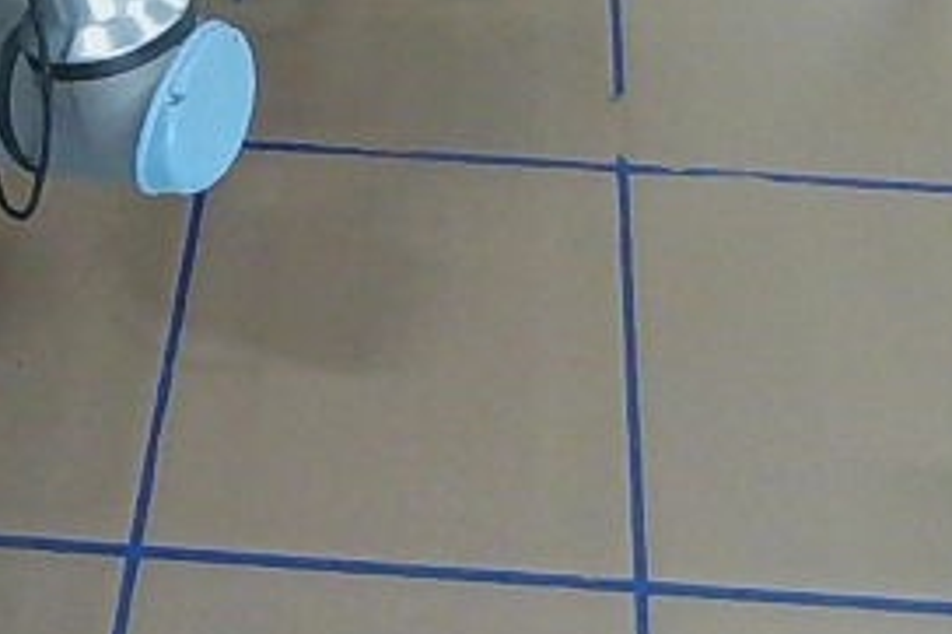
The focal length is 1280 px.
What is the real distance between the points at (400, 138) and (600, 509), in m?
0.41
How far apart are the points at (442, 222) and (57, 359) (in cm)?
36.8
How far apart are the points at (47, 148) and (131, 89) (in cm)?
8.5
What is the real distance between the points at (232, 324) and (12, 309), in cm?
19.9
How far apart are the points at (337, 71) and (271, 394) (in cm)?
36.0
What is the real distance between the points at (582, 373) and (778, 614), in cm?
24.6
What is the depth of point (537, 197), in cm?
121.5
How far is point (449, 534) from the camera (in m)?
1.03
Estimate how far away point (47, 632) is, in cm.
98.5
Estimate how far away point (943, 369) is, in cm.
111.2
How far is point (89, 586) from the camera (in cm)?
100.6
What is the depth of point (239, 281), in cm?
116.3
